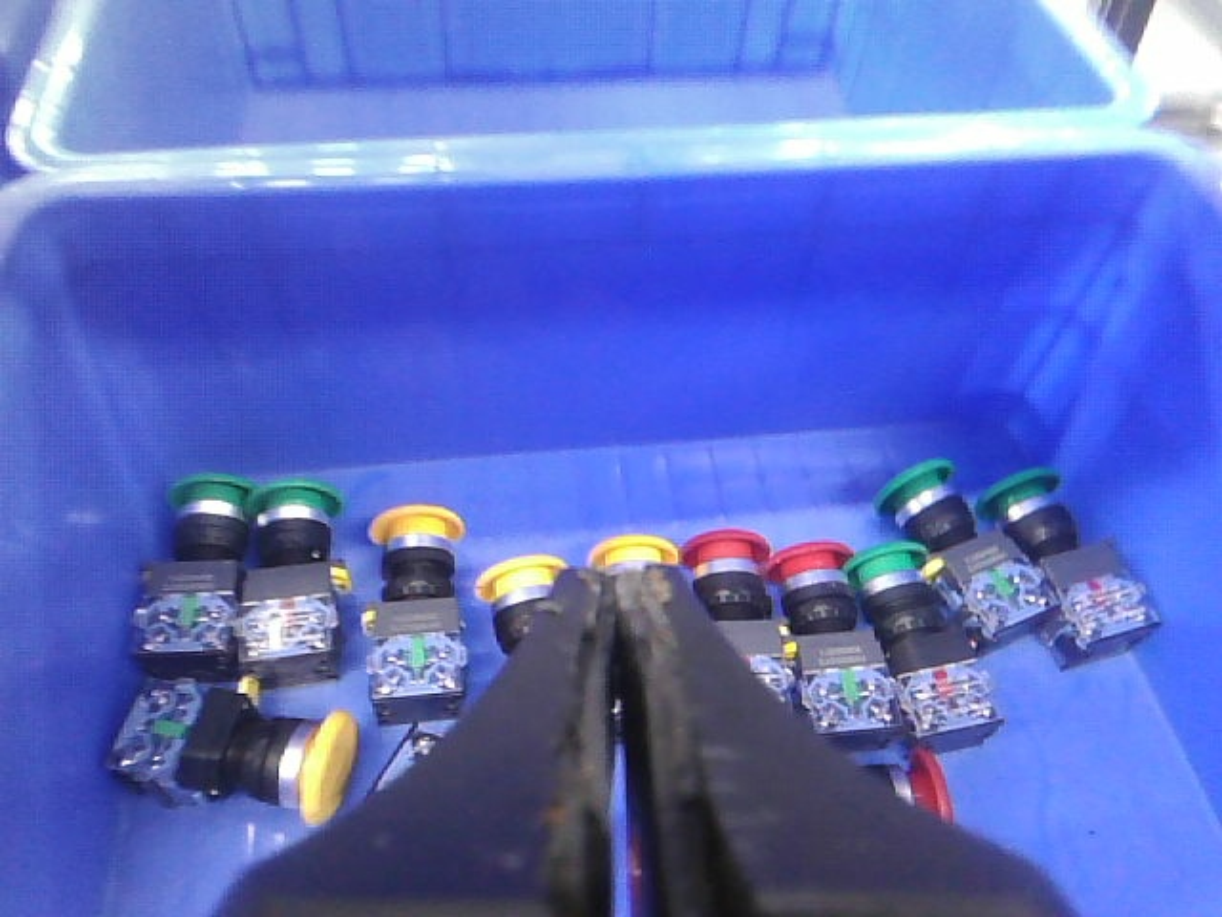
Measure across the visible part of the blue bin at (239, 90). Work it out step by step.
True span ≈ 42.2 cm
Edge pixels: (25, 89), (1144, 89)
Span in the image = 1144 − 25 = 1119 px
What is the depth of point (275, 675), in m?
0.35
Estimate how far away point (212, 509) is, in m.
0.37
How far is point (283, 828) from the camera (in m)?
0.33
